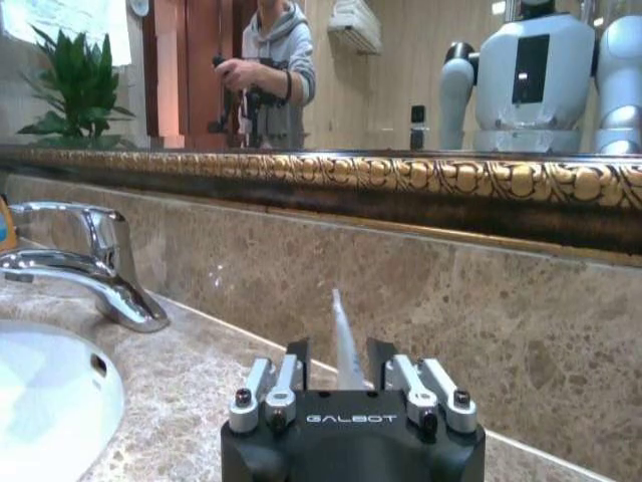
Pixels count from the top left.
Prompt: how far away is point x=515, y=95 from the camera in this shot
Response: 80cm

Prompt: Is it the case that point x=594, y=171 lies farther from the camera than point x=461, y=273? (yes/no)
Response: No

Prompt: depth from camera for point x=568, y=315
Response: 25cm

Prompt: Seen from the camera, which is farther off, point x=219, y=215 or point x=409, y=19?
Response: Point x=409, y=19

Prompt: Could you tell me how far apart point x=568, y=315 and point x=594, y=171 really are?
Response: 8cm

